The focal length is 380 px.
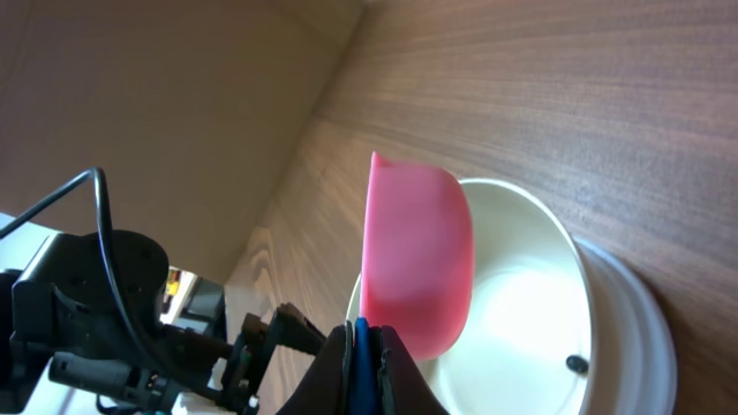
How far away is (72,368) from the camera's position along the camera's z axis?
235 mm

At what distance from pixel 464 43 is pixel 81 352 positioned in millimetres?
475

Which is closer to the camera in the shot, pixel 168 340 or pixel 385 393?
pixel 385 393

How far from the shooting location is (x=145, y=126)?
2.611 ft

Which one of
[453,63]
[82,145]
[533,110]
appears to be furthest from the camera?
[82,145]

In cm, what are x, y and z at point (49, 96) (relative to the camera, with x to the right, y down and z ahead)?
(-62.3, -21.7, 72.9)

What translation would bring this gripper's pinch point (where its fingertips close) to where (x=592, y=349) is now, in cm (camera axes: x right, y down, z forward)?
(8.0, 1.6, 3.6)

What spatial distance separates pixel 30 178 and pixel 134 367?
788 millimetres

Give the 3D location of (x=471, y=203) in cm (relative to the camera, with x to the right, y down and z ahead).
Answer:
(6.4, -0.2, 22.7)

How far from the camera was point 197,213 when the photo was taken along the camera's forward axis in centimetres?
90.0

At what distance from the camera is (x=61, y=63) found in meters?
0.715

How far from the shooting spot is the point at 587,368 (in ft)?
0.624

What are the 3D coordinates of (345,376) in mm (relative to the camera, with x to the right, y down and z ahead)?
(-4, 31, 69)

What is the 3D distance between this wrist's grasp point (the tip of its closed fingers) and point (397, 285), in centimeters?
2.5

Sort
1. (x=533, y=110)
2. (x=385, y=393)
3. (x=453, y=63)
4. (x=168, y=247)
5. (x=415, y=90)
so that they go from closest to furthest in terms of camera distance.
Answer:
(x=385, y=393), (x=533, y=110), (x=453, y=63), (x=415, y=90), (x=168, y=247)

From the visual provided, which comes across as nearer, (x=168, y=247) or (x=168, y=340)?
(x=168, y=340)

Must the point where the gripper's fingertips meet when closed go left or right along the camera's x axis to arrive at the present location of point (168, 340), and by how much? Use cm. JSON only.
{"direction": "left", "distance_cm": 13.5}

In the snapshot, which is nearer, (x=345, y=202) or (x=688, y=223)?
(x=688, y=223)

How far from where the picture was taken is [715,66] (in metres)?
0.224

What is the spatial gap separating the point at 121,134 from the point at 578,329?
89.2 centimetres

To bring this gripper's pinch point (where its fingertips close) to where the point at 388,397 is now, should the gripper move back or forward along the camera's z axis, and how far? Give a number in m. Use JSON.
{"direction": "back", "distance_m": 0.032}

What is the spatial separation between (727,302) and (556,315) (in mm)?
77

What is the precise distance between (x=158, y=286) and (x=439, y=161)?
0.300 metres

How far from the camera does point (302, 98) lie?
87.0 cm

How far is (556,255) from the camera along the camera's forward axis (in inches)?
8.19

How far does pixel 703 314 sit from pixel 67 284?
33.1 centimetres

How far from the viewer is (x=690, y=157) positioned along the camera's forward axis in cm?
21.8
